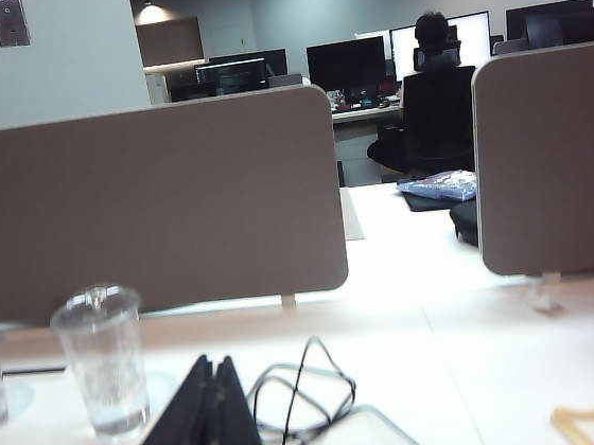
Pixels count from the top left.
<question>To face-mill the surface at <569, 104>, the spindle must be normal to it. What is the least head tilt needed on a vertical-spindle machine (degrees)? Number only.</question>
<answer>88</answer>
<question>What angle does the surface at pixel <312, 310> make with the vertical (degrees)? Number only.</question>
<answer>90</answer>
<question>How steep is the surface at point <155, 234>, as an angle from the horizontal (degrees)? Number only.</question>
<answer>85</answer>
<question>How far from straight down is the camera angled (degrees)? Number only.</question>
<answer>72</answer>
